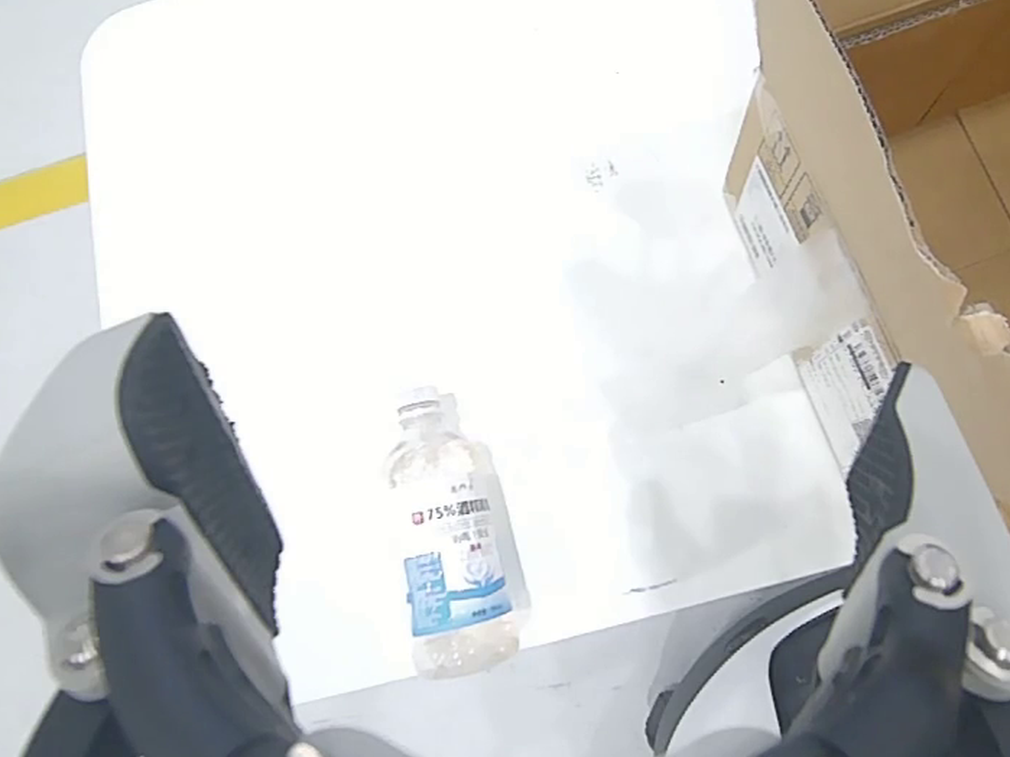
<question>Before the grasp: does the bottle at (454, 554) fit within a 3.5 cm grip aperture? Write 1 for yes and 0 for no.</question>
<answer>0</answer>
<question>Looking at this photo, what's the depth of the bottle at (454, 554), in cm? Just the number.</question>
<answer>42.1</answer>
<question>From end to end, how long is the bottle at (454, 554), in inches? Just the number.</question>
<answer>7.0</answer>
